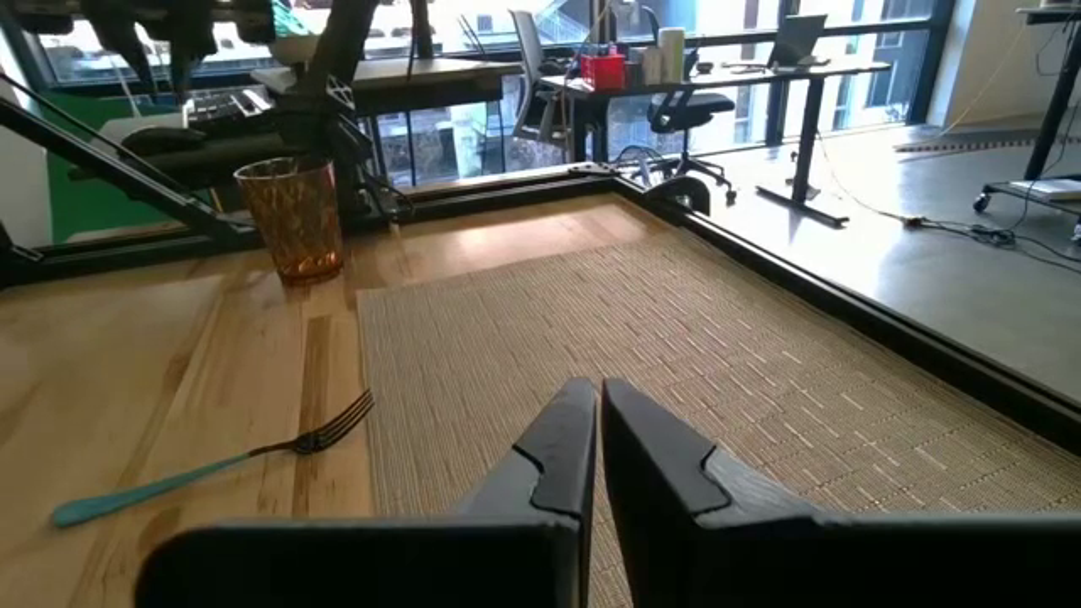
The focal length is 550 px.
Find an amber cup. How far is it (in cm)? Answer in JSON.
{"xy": [287, 184], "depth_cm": 50.5}
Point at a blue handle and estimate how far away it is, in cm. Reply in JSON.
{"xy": [76, 512], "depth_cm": 29.4}
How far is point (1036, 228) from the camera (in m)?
2.58
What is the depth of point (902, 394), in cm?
35.6
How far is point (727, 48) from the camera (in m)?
3.32
